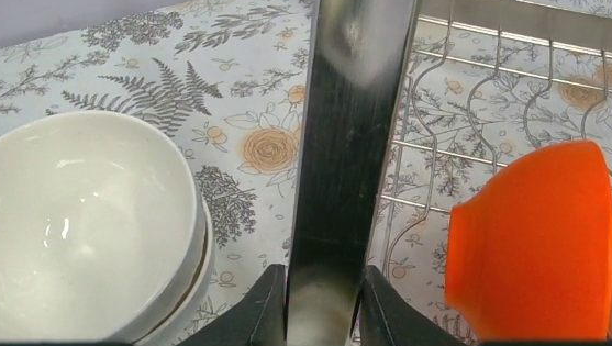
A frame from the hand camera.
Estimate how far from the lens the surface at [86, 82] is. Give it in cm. About 38.1 cm.
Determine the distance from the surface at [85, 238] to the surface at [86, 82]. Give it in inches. About 7.0 in.
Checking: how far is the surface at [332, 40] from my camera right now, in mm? About 93 mm.
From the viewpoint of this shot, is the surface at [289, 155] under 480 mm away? Yes.
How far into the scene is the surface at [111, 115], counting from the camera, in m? About 0.237 m.
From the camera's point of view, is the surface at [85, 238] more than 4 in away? Yes.
